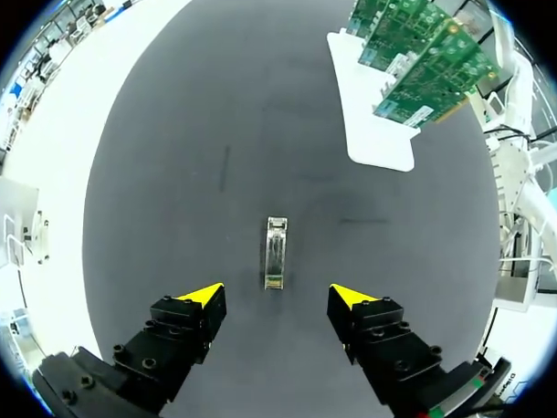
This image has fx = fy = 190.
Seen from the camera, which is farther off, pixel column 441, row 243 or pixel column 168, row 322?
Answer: pixel column 441, row 243
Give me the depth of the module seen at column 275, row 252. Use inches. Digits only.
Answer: 5.8
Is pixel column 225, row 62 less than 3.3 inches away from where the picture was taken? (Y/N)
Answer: N.
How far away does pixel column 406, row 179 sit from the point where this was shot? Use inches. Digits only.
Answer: 6.7
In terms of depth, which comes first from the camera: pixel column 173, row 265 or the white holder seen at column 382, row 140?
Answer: pixel column 173, row 265
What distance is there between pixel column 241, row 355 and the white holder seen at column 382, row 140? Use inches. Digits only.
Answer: 9.8
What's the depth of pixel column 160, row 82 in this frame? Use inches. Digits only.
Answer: 6.7
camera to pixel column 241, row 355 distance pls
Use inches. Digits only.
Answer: 5.3
